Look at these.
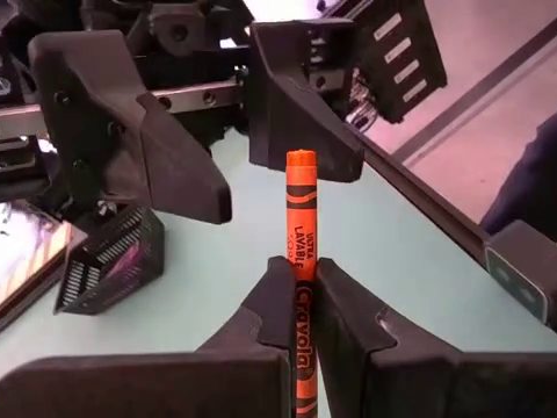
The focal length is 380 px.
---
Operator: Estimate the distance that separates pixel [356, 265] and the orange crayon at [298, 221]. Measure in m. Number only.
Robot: 0.239
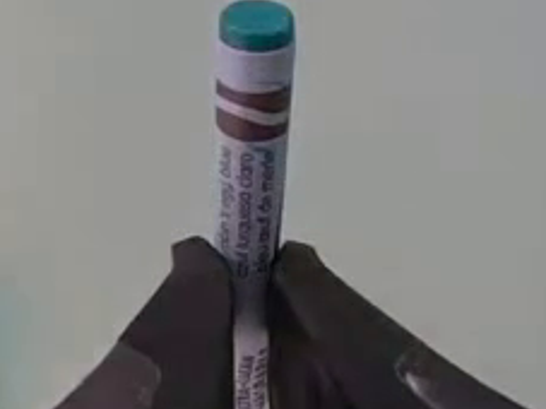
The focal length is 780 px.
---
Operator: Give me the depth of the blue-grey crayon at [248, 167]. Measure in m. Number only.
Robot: 0.089
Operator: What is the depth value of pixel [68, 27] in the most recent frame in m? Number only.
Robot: 0.272
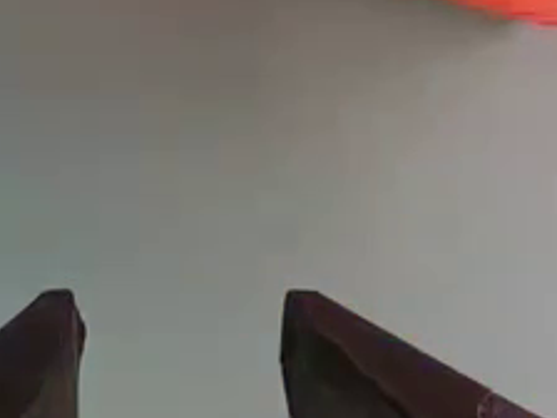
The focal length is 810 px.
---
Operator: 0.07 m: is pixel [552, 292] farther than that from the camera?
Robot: yes
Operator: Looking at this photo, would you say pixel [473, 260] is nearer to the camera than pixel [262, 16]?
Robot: no
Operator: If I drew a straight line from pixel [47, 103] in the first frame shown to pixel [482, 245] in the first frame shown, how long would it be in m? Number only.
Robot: 0.274
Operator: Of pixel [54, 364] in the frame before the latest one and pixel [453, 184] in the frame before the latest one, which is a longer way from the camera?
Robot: pixel [54, 364] in the frame before the latest one
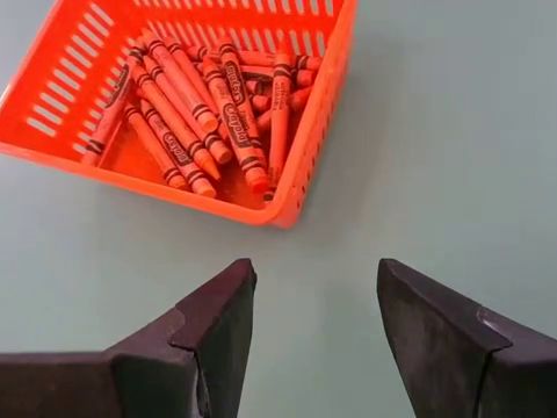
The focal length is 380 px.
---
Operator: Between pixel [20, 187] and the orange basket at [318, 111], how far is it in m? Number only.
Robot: 0.202
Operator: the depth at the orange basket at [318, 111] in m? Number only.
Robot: 0.133
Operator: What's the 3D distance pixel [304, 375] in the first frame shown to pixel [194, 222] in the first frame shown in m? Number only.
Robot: 0.437
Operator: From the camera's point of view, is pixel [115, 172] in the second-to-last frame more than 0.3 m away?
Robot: no
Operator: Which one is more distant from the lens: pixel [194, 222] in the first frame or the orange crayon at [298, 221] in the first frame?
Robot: pixel [194, 222] in the first frame
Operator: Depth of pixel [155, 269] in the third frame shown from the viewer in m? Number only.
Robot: 0.145
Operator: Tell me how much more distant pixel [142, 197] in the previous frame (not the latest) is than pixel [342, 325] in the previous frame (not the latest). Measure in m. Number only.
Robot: 0.045
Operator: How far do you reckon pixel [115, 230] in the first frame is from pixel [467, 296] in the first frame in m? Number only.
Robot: 0.491
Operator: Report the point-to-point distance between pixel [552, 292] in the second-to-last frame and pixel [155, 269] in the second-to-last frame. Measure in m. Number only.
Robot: 0.088
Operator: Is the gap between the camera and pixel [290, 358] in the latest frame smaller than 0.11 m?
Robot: no
